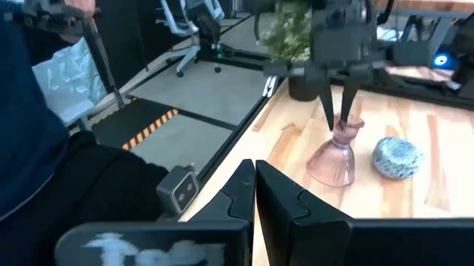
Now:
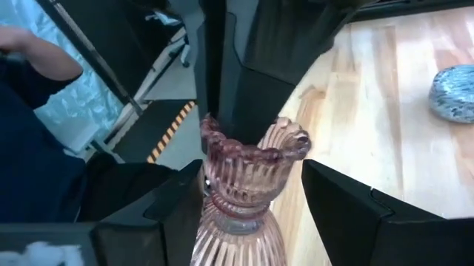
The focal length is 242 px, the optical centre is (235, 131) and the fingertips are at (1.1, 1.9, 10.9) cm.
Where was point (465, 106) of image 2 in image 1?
[392, 165]
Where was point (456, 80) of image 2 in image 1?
[391, 146]
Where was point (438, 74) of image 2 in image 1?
[381, 140]
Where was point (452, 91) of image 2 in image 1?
[386, 153]
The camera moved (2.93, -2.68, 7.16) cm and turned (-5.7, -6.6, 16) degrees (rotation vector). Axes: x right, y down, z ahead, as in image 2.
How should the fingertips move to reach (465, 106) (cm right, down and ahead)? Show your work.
Same point in image 1: (392, 165)
Lens distortion: small
Corrected for the turn = (392, 165) rotated by (5.7, 6.6, -16) degrees = (435, 90)
Shift in x = 435 - 465 = -30 px
Pixels from centre = 435 - 235 = 200 px
Depth = (focal length * move right - pixels from centre * move ahead) / shift = (242 * 2.93 - 200 * 7.16) / (-30) = (709.06 - 1432) / (-30) = -722.94 / (-30) = 24.1 cm
Right of the camera: about 23.2 cm
Down from the camera: about -2.5 cm
Offset = (right, down, depth) - fingertips = (23.2, -2.5, 24.1) - (1.1, 1.9, 10.9) = (22.1, -4.4, 13.2) cm
Between the fingers? no
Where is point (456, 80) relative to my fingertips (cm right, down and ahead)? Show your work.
Same point in image 1: (391, 146)
Lens distortion: small
Corrected for the turn = (391, 146) rotated by (5.7, 6.6, -16) degrees = (429, 71)
Shift in x = 429 - 456 = -27 px
Pixels from centre = 429 - 235 = 194 px
Depth = (focal length * move right - pixels from centre * move ahead) / shift = (242 * 2.93 - 194 * 7.16) / (-27) = (709.06 - 1389.04) / (-27) = -679.98 / (-27) = 25.2 cm
Right of the camera: about 23.3 cm
Down from the camera: about -5.4 cm
Offset = (right, down, depth) - fingertips = (23.3, -5.4, 25.2) - (1.1, 1.9, 10.9) = (22.2, -7.3, 14.3) cm
Between the fingers? no
